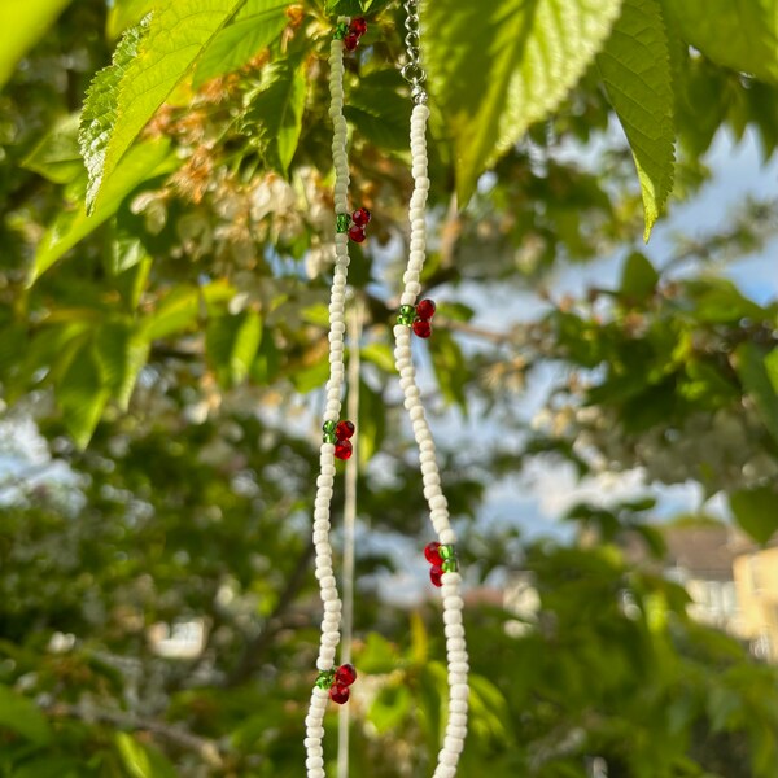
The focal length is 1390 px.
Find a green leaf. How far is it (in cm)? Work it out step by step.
Location: (106, 106)
Opposite edges: (88, 210), (145, 18)
Size in the image = √((145 − 88)² + (210 − 18)²) = 200 px
Actual size ≈ 3.7 cm
Depth = focal length × actual size / size in the image = 1390 × 3.7 / 200 = 25.7 cm
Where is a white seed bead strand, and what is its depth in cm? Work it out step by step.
Location: (331, 416)
Opposite edges: (320, 774), (346, 17)
Size in the image = √((346 − 320)² + (774 − 17)²) = 757 px
Actual size ≈ 15.2 cm
Depth = focal length × actual size / size in the image = 1390 × 15.2 / 757 = 27.9 cm
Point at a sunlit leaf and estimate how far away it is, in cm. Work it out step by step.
Location: (108, 205)
Opposite edges: (30, 276), (169, 143)
Size in the image = √((169 − 30)² + (276 − 143)²) = 192 px
Actual size ≈ 5.0 cm
Depth = focal length × actual size / size in the image = 1390 × 5.0 / 192 = 36.2 cm
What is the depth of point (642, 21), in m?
0.22
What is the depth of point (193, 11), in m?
0.24
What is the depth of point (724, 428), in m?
0.47
